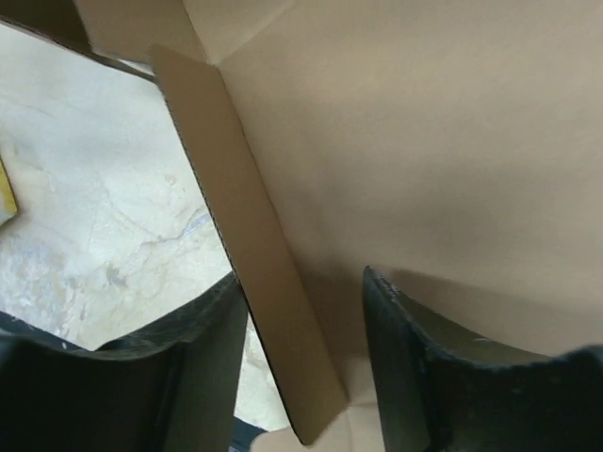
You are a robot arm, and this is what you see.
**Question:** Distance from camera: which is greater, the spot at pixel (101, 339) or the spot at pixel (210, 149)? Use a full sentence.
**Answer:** Of the spot at pixel (101, 339) and the spot at pixel (210, 149), the camera is farther from the spot at pixel (101, 339).

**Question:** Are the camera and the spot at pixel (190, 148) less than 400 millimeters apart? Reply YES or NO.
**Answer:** YES.

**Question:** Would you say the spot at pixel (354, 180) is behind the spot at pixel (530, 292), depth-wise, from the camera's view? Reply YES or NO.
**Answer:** YES.

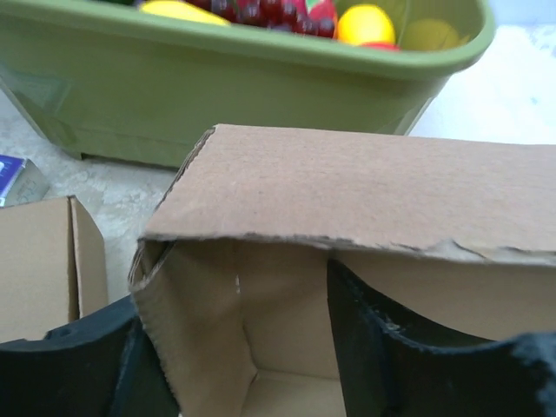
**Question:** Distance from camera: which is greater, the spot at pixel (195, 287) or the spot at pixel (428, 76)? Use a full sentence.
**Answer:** Of the spot at pixel (195, 287) and the spot at pixel (428, 76), the camera is farther from the spot at pixel (428, 76).

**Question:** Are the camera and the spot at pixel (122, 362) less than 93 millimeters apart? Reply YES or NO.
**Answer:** YES.

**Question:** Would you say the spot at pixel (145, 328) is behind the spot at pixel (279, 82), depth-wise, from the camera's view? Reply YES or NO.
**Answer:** NO.

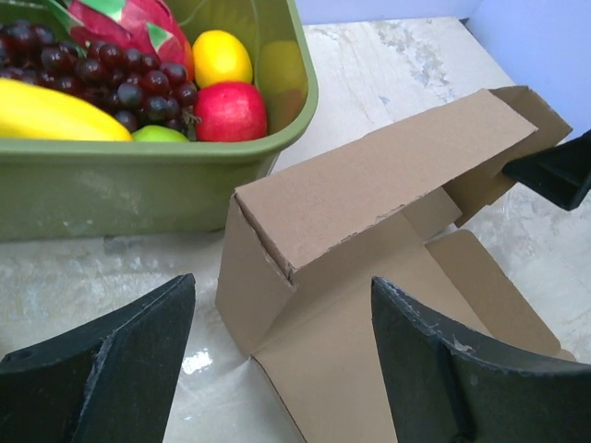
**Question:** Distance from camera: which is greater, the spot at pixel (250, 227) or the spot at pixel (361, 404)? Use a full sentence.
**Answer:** Of the spot at pixel (250, 227) and the spot at pixel (361, 404), the camera is farther from the spot at pixel (361, 404).

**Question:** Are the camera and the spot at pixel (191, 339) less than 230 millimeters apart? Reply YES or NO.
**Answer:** NO.

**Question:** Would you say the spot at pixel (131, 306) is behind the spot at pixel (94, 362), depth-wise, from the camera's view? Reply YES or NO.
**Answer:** YES.

